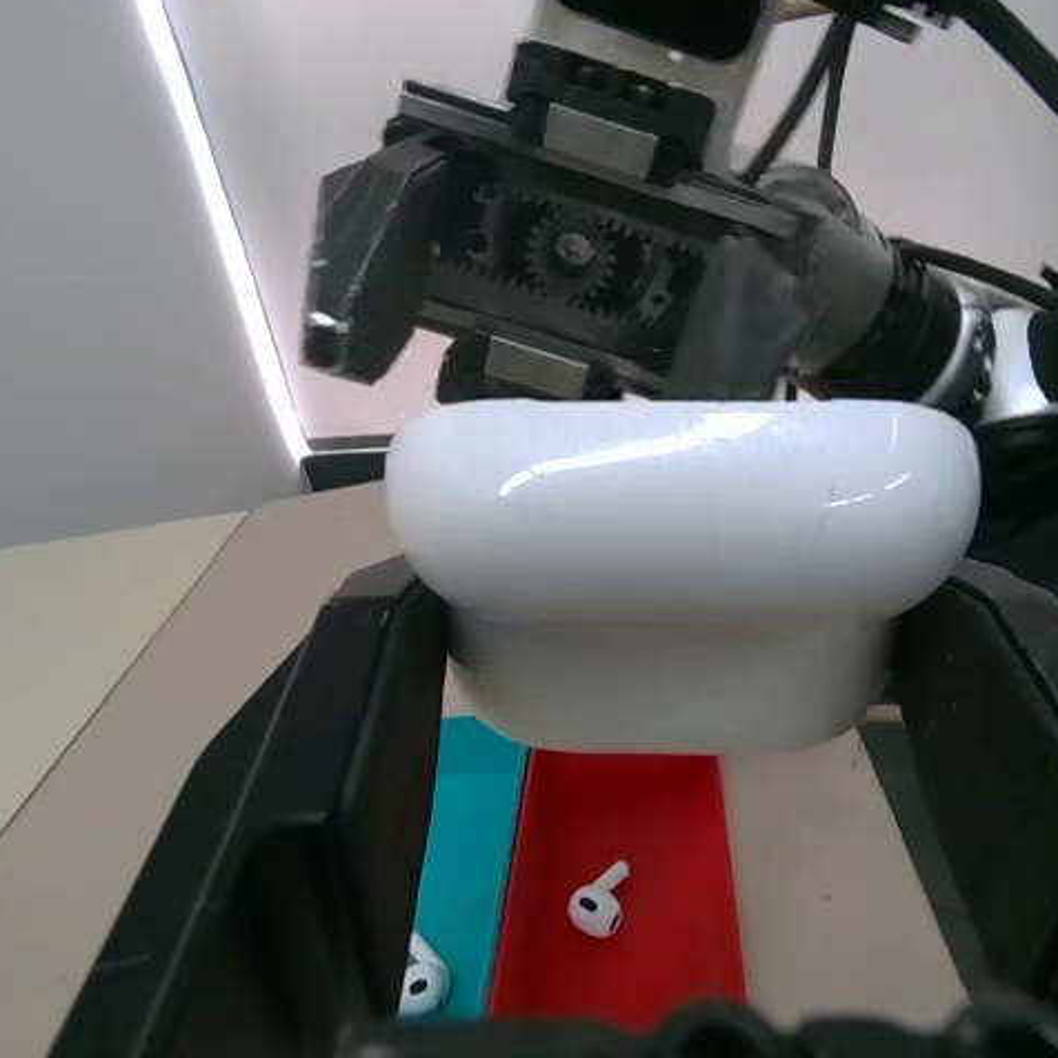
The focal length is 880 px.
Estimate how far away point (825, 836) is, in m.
0.31
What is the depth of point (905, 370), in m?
0.30
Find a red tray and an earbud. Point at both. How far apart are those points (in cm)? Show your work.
Red tray: pixel (574, 981), depth ≈ 27.4 cm
Earbud: pixel (594, 912), depth ≈ 29.3 cm
Gap across the image ≈ 1.5 cm
Depth gap = 29.3 - 27.4 = 1.9 cm
Straight-line distance = sqrt(gap across the image^2 + depth gap^2) = sqrt(1.5^2 + 1.9^2) = 2.4 cm
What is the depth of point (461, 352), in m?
0.17
